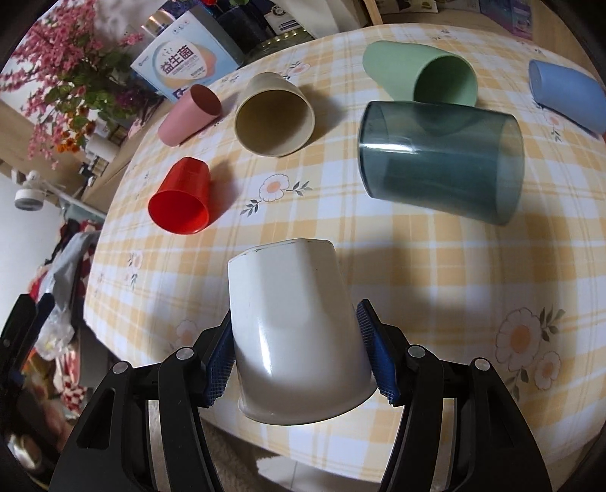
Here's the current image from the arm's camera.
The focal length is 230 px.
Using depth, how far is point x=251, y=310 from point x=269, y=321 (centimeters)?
Roughly 0.9 centimeters.
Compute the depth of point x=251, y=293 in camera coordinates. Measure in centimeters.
I'd say 8.4 centimeters.
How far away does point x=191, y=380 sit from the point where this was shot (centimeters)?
Its depth is about 6.4 centimeters.
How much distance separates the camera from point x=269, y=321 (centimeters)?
Point x=269, y=321 sits about 7.8 centimeters away.
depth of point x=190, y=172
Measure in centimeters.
Maybe 21.1 centimeters.
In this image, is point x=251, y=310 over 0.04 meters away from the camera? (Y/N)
Y
